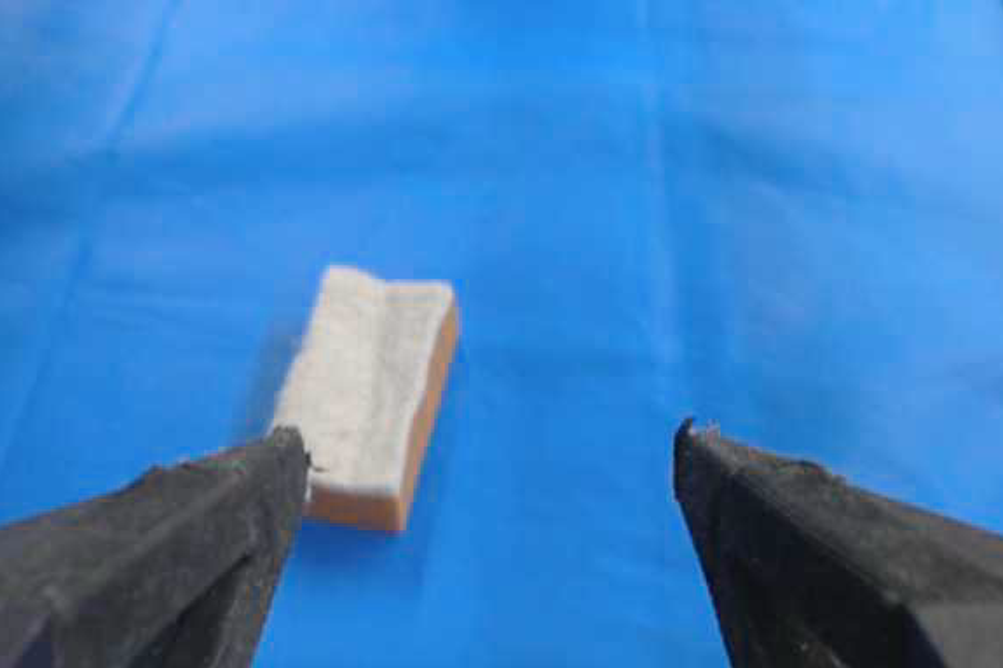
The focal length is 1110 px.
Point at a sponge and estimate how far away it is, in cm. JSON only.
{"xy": [367, 375], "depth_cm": 42.6}
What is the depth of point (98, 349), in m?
0.47
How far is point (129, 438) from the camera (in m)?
0.45
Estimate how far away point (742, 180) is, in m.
0.56
